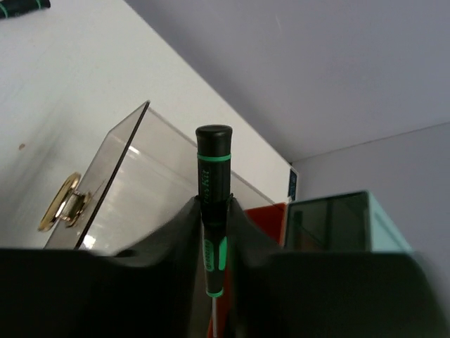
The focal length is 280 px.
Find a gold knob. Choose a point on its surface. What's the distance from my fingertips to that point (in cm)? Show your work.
Where the fingertips would meet: pixel (213, 203), depth: about 14.9 cm
Gold knob: pixel (67, 205), depth: about 16.2 cm
Forward = object depth - fingertip depth = 16.2 - 14.9 = 1.3 cm
Right of the fingertips: about -8.7 cm
Down from the fingertips: about 0.3 cm
Total distance = sqrt(forward^2 + right^2 + down^2) = sqrt(1.3^2 + (-8.7)^2 + 0.3^2) = 8.8 cm
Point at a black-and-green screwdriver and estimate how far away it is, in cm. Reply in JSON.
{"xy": [213, 137], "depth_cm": 11.5}
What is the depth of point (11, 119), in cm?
24.6
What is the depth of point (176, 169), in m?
0.38
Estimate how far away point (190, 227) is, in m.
0.10
